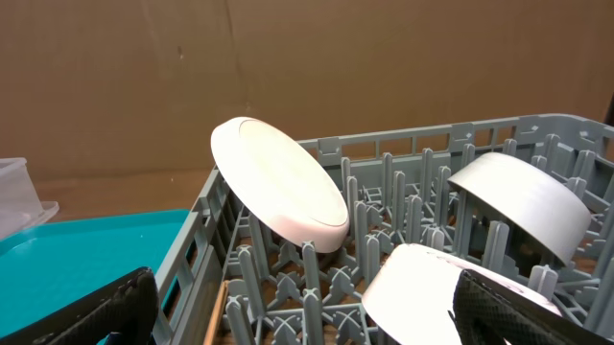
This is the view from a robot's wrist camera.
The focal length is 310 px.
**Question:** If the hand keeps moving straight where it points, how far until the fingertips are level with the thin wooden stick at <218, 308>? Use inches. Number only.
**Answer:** 5.6

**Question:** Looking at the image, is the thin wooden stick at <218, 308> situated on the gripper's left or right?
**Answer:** left

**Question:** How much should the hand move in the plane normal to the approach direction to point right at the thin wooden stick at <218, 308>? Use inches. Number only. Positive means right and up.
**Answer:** [-3.2, -6.7]

